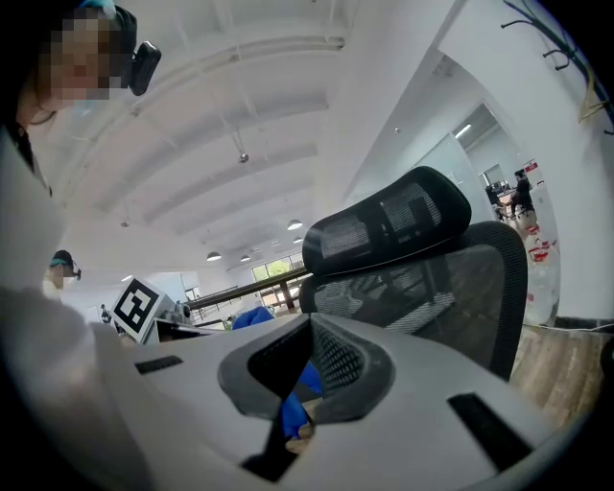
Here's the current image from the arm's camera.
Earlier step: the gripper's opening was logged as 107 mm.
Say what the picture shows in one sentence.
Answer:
A wide-angle wrist or gripper camera view shows a black mesh office chair in a white-walled room with a few people around.
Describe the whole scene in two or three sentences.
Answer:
A fisheye view shows a bright indoor space with a white ceiling, hanging lamps and a black mesh office chair standing behind a pale gripper body. A person wearing head-mounted gear leans in at the upper left, and another person in a cap is further back on the left near a white box with a black-and-white marker. On the right, a doorway opens onto another room where someone is visible, with wooden-look flooring in front.
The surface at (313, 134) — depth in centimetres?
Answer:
279
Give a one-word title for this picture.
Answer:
Office
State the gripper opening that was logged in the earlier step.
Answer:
107 mm
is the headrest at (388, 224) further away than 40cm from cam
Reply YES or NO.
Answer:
NO.
